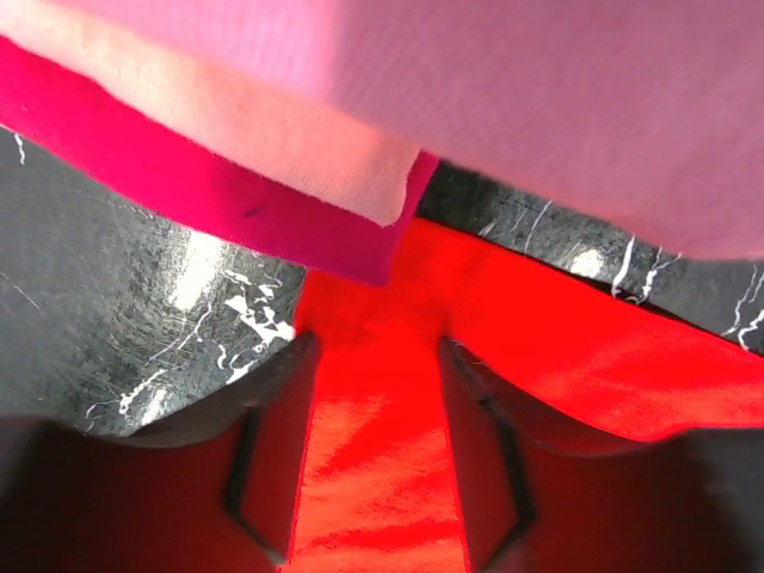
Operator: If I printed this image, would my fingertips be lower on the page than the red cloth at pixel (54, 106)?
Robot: yes
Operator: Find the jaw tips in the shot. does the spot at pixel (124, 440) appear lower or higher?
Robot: lower
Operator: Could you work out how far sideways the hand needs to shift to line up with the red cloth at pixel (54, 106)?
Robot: left 5.5cm
